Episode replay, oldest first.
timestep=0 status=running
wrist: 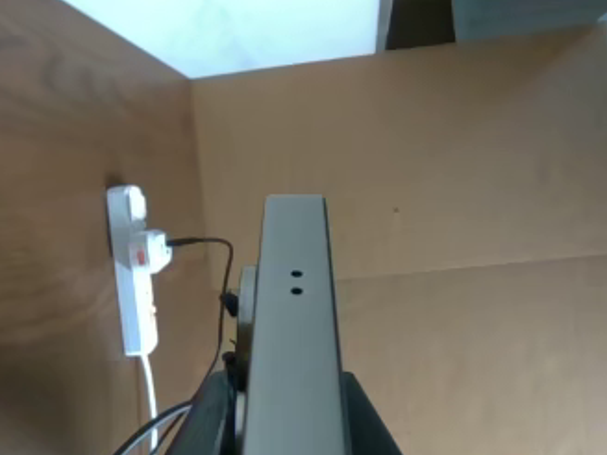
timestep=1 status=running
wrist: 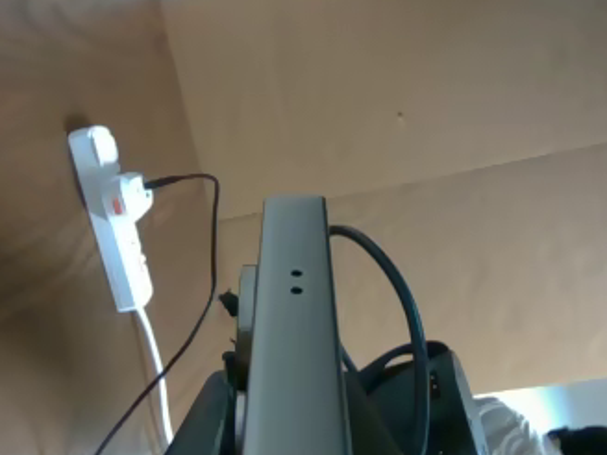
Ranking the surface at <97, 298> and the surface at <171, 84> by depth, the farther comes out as the surface at <171, 84>.
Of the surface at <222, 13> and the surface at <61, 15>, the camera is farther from the surface at <222, 13>.
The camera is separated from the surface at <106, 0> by 791 millimetres.
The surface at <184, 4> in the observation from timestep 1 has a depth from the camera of 996 millimetres.
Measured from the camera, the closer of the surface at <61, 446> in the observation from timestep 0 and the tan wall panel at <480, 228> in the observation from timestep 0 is the surface at <61, 446> in the observation from timestep 0.
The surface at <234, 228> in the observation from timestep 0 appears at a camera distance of 1143 millimetres.
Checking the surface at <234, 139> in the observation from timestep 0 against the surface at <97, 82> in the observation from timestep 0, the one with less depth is the surface at <97, 82> in the observation from timestep 0.
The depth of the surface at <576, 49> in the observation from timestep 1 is 934 millimetres.
